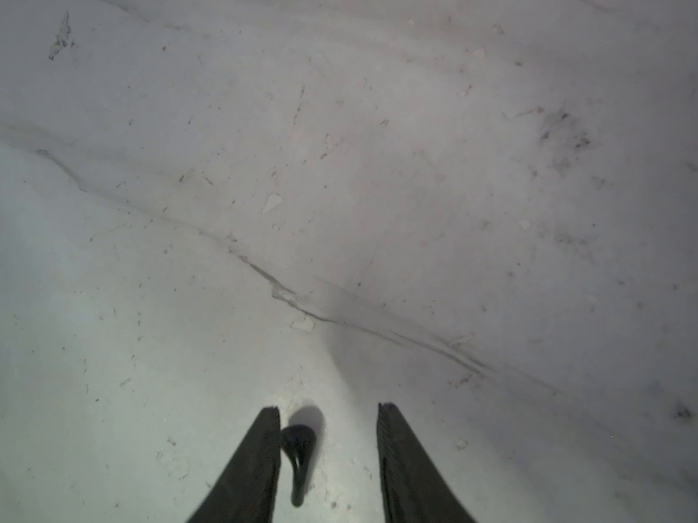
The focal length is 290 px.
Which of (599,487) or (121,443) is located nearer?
(599,487)

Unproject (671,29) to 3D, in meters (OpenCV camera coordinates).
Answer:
(0.117, -0.080, 0.115)

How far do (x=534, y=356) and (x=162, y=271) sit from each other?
0.561 feet

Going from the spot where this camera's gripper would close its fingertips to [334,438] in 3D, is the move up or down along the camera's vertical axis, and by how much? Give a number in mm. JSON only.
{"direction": "down", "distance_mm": 24}

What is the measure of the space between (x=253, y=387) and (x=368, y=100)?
0.439ft

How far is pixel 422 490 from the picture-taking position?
6.4cm

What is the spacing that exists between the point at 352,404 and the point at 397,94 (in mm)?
128

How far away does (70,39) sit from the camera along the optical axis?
0.536 feet

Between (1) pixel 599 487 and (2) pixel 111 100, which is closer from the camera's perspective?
(1) pixel 599 487

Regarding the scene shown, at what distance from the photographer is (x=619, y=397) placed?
0.373ft

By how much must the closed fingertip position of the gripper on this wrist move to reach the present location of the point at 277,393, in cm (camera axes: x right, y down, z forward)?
(-2.4, 0.9, 3.8)

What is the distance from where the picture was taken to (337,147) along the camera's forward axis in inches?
5.25

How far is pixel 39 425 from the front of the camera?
0.155 metres

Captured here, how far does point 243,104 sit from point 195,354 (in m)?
0.119

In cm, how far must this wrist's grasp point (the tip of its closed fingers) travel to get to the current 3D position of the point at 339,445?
4.3

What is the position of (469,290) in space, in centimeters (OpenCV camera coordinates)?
(4.8, 1.0, 12.2)

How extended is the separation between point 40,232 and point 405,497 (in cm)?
22.7

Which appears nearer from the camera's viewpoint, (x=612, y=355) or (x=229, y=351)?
(x=612, y=355)

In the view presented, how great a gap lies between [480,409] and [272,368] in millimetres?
87

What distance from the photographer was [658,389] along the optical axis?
0.368 ft

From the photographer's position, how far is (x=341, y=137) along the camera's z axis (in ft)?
0.437

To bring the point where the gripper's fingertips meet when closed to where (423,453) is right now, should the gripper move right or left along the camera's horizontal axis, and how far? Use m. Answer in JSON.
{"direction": "right", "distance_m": 0.027}

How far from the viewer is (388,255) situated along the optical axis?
0.420 ft

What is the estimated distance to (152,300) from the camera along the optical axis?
14.6 centimetres

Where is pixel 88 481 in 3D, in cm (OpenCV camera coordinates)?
(-13.8, 10.9, 14.8)
